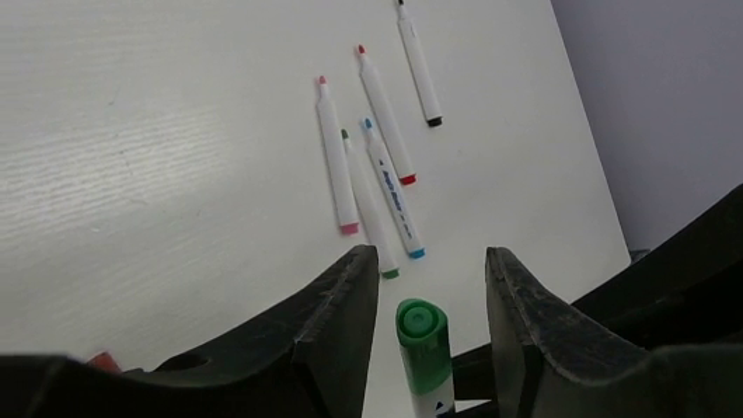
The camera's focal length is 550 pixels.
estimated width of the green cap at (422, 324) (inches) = 0.4
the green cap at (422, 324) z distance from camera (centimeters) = 13.0
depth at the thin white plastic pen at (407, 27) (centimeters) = 45.8
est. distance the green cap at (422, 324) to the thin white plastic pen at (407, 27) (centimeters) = 37.1
